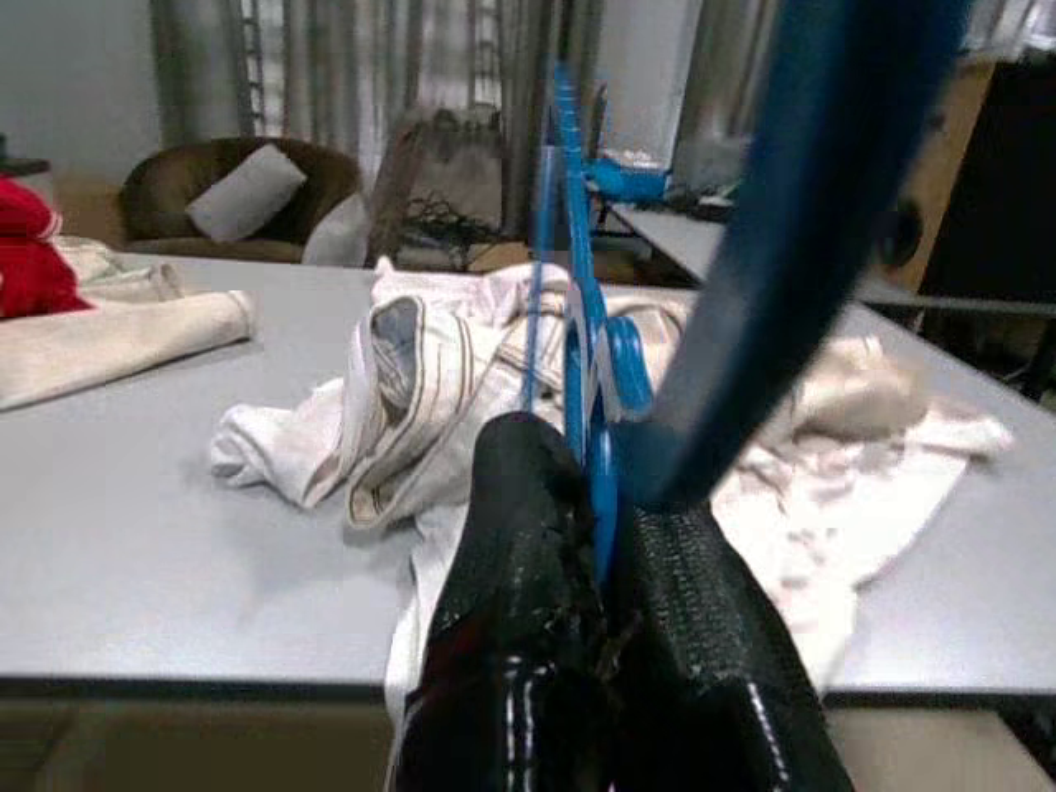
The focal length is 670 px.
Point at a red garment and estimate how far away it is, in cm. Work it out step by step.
Pixel: (27, 218)
Endpoints: (30, 192), (30, 238)
Size in the image = 238 - 192 = 46 px
True size: about 3.8 cm
Depth = focal length * true size / size in the image = 670 * 3.8 / 46 = 55.3 cm
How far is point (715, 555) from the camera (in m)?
0.065
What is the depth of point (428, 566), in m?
0.321
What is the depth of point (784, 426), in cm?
42.6
